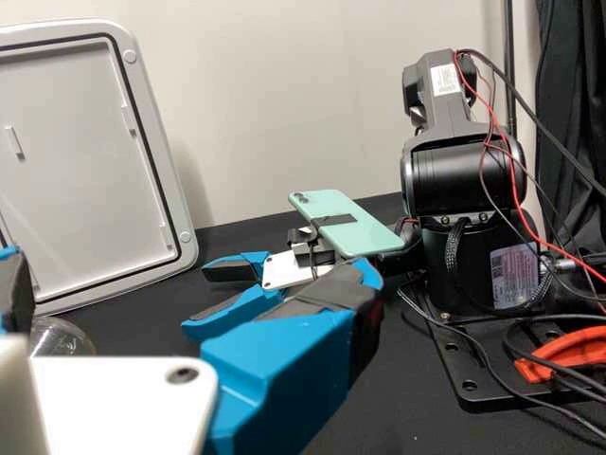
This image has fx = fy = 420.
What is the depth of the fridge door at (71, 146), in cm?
52.2
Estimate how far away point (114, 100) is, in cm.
55.9
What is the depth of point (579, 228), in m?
0.622
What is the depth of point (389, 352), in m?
0.371
